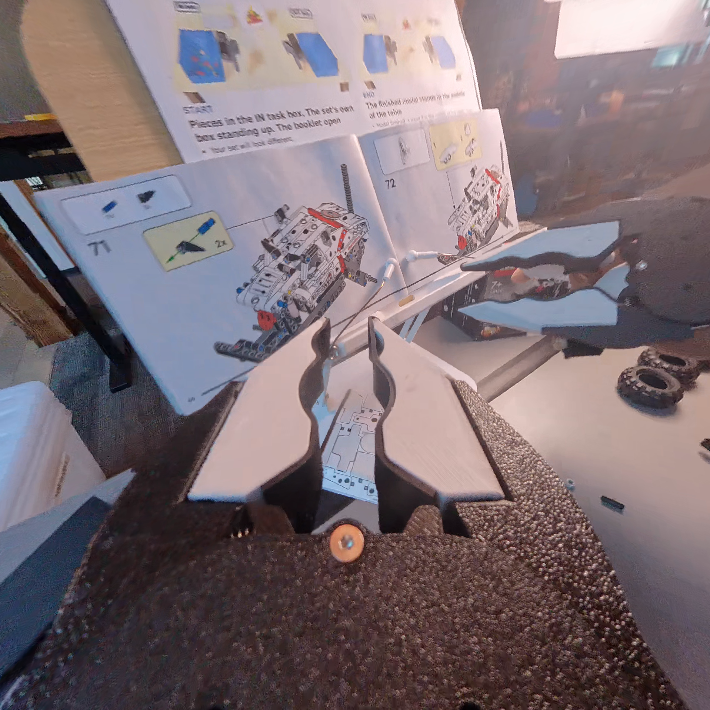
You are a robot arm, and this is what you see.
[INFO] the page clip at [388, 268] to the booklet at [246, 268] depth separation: 4.6cm.
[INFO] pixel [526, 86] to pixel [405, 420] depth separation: 31.0cm.
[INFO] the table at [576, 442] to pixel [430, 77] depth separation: 7.1cm.
